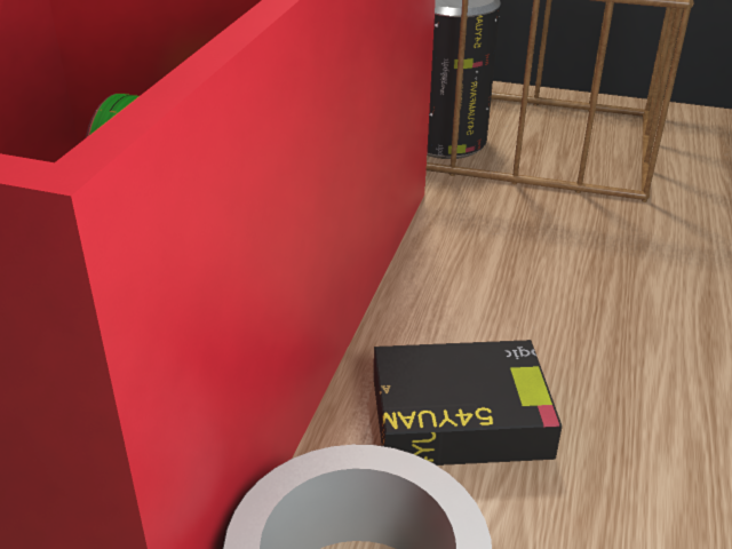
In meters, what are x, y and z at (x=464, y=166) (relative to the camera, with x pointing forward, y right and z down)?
(0.688, 0.078, -0.086)

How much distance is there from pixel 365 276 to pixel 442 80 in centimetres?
21.2

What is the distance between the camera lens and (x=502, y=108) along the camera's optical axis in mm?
778

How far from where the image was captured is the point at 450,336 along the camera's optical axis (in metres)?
0.514

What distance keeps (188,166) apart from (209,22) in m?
0.373

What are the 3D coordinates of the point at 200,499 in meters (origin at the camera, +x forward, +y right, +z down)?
(0.327, -0.062, 0.085)

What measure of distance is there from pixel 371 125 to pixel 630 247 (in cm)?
22.7

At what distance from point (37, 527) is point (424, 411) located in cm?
19.2

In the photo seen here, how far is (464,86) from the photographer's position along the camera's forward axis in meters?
0.658

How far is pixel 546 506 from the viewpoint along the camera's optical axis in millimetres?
412

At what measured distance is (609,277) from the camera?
0.565m

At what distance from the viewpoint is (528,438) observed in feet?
1.393

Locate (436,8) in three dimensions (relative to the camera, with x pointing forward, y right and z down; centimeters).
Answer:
(63.1, 5.1, -19.3)

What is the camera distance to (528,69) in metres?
0.611

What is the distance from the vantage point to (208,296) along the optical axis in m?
0.301

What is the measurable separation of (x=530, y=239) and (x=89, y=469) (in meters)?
0.394

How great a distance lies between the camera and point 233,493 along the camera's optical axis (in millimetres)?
361

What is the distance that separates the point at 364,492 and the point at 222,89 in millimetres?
186
